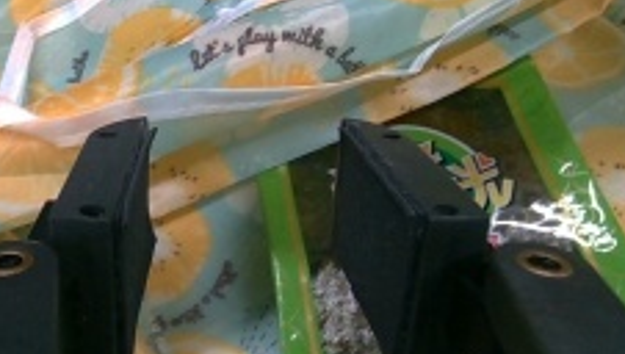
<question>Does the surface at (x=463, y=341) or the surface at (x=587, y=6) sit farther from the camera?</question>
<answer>The surface at (x=587, y=6)</answer>
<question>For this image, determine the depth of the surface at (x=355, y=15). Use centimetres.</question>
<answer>15.7 centimetres</answer>
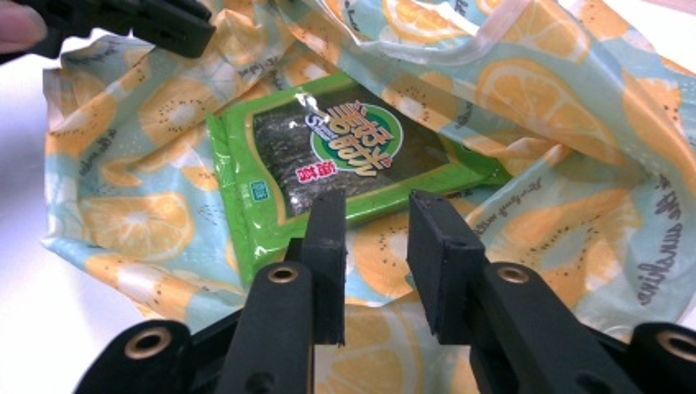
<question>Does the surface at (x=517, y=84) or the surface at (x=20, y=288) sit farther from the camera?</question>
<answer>The surface at (x=20, y=288)</answer>
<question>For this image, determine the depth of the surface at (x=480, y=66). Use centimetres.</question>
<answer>15.0 centimetres</answer>
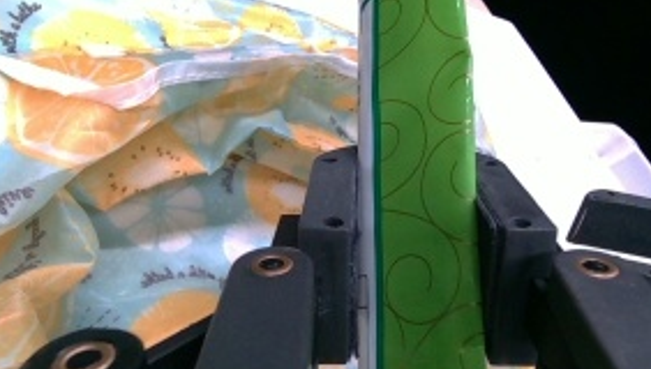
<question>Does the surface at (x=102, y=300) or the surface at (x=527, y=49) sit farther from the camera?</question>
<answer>The surface at (x=527, y=49)</answer>
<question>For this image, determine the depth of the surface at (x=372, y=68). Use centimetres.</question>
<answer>9.8 centimetres</answer>
